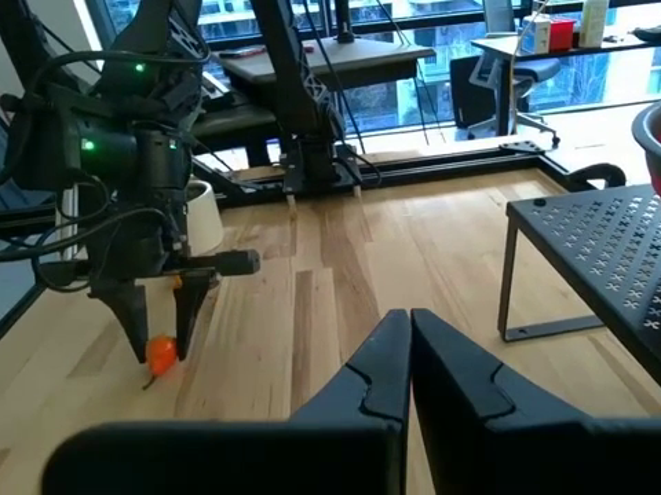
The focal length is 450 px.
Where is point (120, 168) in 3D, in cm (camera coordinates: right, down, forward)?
(-16.2, -6.2, 36.4)

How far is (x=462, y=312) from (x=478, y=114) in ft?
10.669

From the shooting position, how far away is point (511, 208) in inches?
12.96

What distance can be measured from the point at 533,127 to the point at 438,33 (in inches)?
39.86

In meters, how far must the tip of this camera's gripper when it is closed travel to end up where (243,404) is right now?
0.307

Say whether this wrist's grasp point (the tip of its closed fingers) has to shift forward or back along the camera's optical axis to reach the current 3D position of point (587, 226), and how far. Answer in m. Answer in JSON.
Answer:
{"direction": "forward", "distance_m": 0.179}

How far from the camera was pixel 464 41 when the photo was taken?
331.2cm

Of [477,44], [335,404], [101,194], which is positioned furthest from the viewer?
[477,44]

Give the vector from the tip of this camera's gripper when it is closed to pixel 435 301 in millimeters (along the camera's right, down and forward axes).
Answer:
(89, 38, 349)

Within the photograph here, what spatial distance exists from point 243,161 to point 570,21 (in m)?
1.965

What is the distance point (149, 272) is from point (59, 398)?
0.537 feet

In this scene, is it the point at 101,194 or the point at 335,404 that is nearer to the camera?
the point at 335,404

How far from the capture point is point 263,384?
0.394 m

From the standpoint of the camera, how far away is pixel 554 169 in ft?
2.214

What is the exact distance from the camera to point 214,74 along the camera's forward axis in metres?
1.329

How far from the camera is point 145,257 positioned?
35.3 cm

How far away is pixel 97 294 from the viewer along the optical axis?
15.82 inches

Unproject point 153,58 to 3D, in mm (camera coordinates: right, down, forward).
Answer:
(-145, -156, 382)

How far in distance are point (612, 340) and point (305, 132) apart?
0.496m

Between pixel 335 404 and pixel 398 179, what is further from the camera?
pixel 398 179

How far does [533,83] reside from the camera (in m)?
3.047

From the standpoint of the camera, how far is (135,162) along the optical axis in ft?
1.234

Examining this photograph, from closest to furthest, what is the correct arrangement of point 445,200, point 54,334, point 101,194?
point 101,194 → point 54,334 → point 445,200

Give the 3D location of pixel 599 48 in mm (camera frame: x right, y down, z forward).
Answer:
(1327, -983, 2067)

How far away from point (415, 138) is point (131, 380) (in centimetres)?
321.4

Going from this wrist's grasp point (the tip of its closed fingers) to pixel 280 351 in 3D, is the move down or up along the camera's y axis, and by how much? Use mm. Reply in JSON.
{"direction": "down", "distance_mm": 80}

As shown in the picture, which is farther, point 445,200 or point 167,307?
point 445,200
